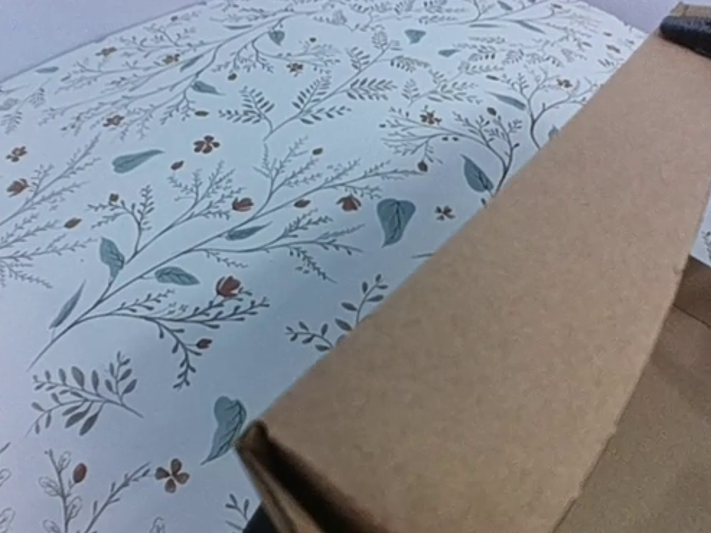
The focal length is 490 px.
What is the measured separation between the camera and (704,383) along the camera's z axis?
183 millimetres

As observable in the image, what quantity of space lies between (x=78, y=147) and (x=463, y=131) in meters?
0.251

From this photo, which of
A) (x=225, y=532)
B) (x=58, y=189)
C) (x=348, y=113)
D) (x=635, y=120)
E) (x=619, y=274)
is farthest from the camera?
(x=348, y=113)

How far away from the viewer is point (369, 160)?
0.907ft

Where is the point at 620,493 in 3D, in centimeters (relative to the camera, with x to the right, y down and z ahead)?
(10.1, 8.8, 15.6)

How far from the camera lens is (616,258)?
0.062 meters

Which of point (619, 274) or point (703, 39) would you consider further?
point (703, 39)

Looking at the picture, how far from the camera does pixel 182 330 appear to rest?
20.2 cm

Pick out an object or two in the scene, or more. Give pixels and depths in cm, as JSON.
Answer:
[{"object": "box", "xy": [534, 324], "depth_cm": 5.7}]

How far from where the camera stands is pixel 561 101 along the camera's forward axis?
333 mm

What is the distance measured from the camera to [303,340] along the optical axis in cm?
20.2

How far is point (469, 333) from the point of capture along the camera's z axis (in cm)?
5.8

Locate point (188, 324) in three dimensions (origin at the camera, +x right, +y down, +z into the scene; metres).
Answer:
(-0.072, 0.026, 0.204)

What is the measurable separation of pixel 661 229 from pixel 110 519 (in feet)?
0.615

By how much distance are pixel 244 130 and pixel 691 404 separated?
0.938ft

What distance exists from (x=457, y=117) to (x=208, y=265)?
0.620 ft

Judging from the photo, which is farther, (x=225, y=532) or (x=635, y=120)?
(x=225, y=532)

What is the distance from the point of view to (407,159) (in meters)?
0.279
